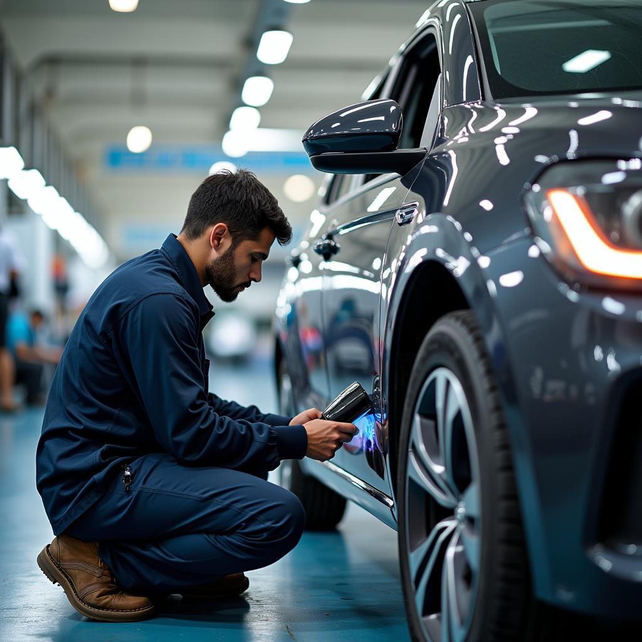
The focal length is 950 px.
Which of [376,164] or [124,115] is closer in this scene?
[376,164]

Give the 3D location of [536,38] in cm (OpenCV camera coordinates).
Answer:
(54, -71, 237)

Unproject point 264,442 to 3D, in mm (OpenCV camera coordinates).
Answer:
(-149, 320, 2480)

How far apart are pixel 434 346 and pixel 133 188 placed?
89.8ft

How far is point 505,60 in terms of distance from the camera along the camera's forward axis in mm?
2203

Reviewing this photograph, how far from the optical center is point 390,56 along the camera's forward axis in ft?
41.3

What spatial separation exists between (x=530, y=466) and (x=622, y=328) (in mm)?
243

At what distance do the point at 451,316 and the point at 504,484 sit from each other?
0.35 metres

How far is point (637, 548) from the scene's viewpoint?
1.36 m

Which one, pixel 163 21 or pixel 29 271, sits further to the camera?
pixel 29 271

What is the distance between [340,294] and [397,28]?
33.8 feet

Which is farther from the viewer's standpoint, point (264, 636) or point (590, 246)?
point (264, 636)

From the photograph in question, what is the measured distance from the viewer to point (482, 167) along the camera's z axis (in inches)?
66.8

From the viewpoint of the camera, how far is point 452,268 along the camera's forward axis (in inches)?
65.2

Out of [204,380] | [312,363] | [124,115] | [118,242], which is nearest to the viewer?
[204,380]

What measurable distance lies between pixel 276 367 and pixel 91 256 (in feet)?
86.5

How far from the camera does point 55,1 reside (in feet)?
36.3

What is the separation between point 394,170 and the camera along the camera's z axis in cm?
219

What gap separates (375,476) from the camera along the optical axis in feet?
7.69

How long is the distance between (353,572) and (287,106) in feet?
45.4

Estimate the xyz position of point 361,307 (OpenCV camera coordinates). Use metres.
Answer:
(0.10, -0.03, 2.39)

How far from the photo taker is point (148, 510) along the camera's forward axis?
2428 millimetres

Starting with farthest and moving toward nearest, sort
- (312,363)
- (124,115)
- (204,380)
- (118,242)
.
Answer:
(118,242) > (124,115) > (312,363) > (204,380)
